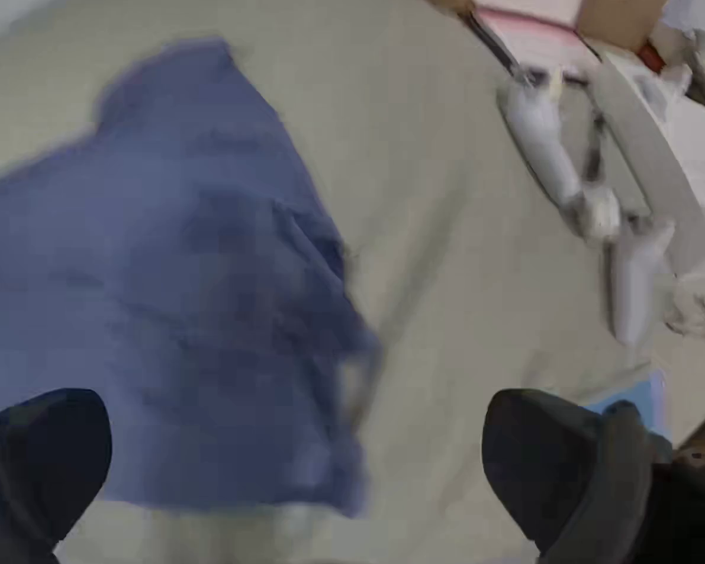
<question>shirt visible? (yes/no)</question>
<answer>yes</answer>
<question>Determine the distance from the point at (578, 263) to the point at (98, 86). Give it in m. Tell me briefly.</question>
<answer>~0.573 meters</answer>
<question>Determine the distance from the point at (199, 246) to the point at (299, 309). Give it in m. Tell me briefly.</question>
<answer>Approximately 0.091 meters.</answer>
